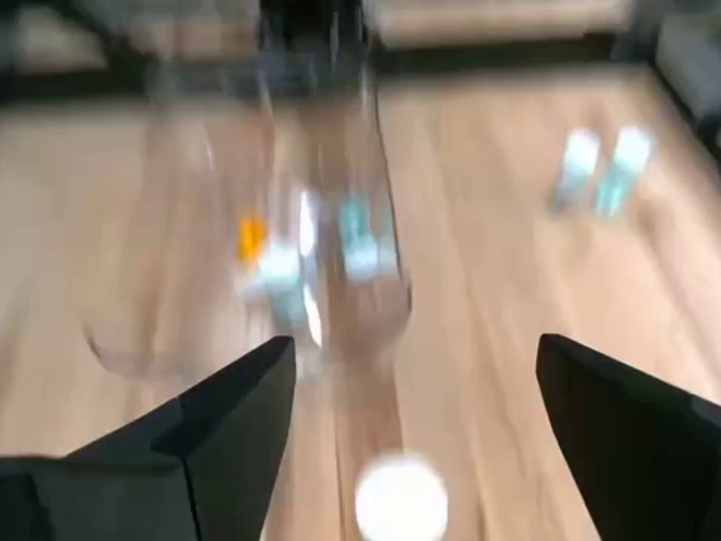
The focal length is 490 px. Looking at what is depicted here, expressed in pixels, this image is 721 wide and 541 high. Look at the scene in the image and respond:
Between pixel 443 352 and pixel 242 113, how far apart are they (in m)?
0.33

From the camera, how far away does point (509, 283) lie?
1.263ft

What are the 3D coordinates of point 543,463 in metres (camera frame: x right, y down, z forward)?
(0.117, 0.123, 0.305)

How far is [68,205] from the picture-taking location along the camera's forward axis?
0.45m

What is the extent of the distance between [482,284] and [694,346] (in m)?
0.16

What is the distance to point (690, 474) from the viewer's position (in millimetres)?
60

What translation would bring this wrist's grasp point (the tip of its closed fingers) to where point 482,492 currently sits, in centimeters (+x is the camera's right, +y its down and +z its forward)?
(6.2, 11.9, 18.8)

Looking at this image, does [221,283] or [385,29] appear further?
[385,29]

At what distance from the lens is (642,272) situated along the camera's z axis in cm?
38.6

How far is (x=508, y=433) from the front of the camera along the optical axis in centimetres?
31.7

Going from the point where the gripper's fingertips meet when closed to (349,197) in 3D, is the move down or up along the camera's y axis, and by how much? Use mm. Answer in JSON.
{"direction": "up", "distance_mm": 84}

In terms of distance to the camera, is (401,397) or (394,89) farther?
(394,89)

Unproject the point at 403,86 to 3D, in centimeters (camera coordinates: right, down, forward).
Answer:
(4.8, -20.3, 53.4)

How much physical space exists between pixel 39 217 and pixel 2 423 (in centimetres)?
19.2

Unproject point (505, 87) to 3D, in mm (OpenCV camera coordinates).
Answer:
(160, -201, 528)

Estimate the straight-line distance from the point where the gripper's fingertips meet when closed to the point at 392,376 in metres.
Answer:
0.24

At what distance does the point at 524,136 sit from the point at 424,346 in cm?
25.9

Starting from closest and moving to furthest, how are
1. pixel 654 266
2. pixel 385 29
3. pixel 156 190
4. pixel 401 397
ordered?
pixel 401 397, pixel 654 266, pixel 156 190, pixel 385 29

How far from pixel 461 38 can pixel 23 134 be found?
48.6 centimetres

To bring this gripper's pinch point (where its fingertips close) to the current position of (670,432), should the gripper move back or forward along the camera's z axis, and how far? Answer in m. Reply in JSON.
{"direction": "back", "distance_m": 0.046}

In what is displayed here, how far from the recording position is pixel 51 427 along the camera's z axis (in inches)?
13.01

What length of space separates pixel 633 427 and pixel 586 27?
62.2 centimetres

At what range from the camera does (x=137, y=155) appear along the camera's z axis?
0.48 metres

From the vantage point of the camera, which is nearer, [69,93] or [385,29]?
[69,93]

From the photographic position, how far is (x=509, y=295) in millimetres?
378

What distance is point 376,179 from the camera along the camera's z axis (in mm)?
453

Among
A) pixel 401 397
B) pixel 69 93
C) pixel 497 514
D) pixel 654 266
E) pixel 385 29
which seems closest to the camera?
pixel 497 514
